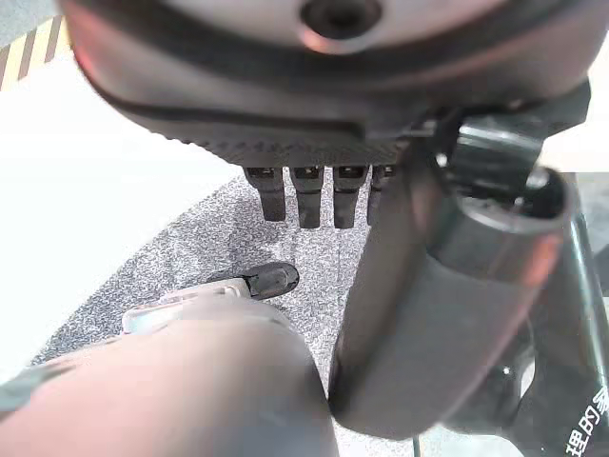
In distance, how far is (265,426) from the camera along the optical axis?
0.246 feet

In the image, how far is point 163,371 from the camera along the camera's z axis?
7.7 cm

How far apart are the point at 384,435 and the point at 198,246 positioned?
535 mm

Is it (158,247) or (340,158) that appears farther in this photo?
(158,247)

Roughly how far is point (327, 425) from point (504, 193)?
0.087m

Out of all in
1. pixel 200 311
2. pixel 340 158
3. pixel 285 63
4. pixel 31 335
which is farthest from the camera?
pixel 31 335

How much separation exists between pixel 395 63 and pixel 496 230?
3.1 cm

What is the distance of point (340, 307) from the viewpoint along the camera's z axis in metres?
0.602

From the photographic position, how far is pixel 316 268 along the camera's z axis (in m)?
0.596

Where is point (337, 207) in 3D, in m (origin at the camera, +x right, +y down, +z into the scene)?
(0.013, -0.022, 0.192)

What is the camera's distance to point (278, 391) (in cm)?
8.9

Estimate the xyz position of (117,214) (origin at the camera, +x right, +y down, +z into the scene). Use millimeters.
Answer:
(-371, -48, 534)

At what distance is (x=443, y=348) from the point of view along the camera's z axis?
0.064m

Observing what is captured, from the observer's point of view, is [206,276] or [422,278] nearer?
[422,278]

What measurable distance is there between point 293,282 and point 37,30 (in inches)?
26.40

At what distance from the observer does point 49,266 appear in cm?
51.5

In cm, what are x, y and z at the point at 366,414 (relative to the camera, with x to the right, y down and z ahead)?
(1.5, 5.2, 8.6)

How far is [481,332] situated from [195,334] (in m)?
0.087

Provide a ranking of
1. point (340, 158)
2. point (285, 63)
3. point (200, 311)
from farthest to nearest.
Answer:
point (200, 311)
point (340, 158)
point (285, 63)

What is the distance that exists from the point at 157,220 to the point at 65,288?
0.648ft

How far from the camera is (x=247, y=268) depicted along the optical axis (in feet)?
1.880

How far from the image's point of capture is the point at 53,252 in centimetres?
51.7
